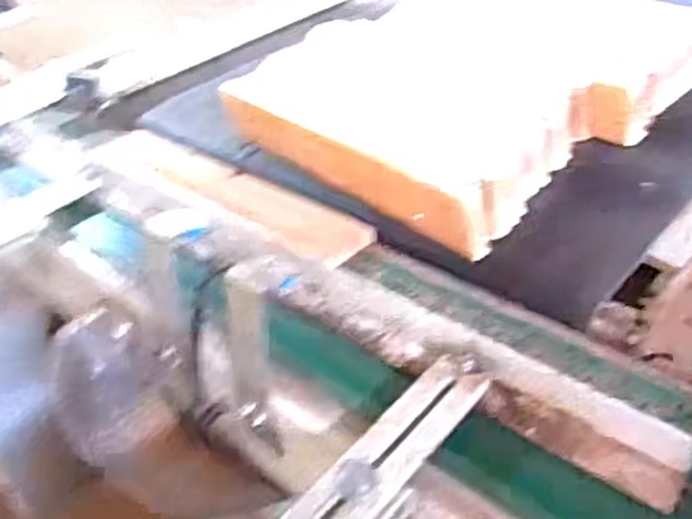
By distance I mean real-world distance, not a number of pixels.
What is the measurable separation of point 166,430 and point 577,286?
0.481m

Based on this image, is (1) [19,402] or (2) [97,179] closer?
(2) [97,179]

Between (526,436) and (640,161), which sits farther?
(640,161)

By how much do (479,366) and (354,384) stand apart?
0.386 ft

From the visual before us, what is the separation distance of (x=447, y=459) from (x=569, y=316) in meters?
0.187

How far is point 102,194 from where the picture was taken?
3.340 ft

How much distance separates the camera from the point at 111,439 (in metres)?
0.880

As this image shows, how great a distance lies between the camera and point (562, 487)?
56.6 cm

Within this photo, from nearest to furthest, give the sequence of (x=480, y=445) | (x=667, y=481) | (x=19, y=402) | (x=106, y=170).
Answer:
(x=667, y=481)
(x=480, y=445)
(x=106, y=170)
(x=19, y=402)

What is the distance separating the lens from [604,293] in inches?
27.22

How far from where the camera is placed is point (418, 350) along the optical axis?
691 millimetres

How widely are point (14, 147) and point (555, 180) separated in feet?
2.642

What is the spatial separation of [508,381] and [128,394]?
0.435 meters

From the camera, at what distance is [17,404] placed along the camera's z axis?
142.9 centimetres

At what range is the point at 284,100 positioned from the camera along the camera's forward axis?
3.326ft

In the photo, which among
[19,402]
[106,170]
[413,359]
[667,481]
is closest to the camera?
[667,481]

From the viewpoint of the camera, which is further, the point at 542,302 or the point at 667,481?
the point at 542,302

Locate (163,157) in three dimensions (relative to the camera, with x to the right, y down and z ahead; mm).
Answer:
(-239, -138, 1044)

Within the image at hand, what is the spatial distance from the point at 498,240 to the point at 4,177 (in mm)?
737

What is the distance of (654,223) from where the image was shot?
0.753 meters

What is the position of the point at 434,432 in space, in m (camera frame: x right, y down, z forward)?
(0.070, 0.131, 0.606)

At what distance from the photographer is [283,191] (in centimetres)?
94.5

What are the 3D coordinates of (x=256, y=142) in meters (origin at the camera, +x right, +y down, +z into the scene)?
(-0.117, -0.158, 1.033)
